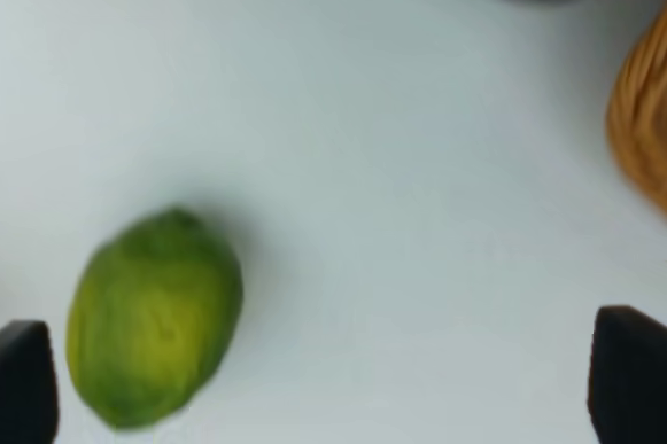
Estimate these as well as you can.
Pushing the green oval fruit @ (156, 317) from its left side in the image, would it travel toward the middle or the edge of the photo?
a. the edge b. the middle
b
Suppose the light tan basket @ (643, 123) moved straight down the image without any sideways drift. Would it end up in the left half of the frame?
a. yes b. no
b
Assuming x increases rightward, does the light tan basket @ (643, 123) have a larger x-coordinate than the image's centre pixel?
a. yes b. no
a
